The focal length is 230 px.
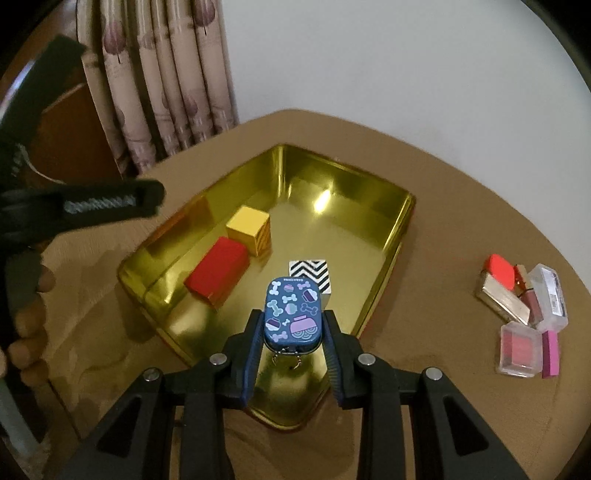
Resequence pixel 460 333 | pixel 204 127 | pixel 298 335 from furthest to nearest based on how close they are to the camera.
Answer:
pixel 204 127 → pixel 460 333 → pixel 298 335

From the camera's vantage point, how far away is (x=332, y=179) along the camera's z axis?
0.842 feet

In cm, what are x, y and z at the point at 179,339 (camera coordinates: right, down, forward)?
(-10.1, 8.2, 16.6)

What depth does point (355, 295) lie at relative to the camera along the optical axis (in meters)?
0.192

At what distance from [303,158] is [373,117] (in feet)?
0.846

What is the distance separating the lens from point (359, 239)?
22.9 centimetres

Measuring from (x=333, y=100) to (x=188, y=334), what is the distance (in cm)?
51.0

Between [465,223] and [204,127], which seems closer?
[465,223]

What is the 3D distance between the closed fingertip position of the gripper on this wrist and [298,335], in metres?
0.030

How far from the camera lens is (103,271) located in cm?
19.1

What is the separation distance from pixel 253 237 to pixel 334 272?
0.081 metres

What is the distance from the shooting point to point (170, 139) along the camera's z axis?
60.6 cm

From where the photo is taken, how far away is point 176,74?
48.7cm

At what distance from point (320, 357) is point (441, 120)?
0.423 m

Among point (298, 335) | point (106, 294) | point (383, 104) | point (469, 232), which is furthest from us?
point (383, 104)

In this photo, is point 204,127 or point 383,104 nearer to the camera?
point 383,104

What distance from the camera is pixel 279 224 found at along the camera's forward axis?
0.244m

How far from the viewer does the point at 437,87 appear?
0.260 metres

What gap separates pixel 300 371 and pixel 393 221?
0.187m

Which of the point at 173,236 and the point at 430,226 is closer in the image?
the point at 173,236

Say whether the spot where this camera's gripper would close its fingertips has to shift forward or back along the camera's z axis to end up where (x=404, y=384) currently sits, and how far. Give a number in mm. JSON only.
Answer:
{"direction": "back", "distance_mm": 65}

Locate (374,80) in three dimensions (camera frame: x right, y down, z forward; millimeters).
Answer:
(155, -323, 333)

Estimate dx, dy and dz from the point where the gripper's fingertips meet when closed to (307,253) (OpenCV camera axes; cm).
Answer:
(1.1, -2.9, 9.1)

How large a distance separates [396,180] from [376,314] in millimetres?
207

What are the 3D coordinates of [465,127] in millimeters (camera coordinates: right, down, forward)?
(302, -210, 270)

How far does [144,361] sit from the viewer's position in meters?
0.152

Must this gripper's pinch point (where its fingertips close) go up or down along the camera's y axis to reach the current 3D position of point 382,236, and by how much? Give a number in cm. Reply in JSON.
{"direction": "up", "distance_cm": 4.6}
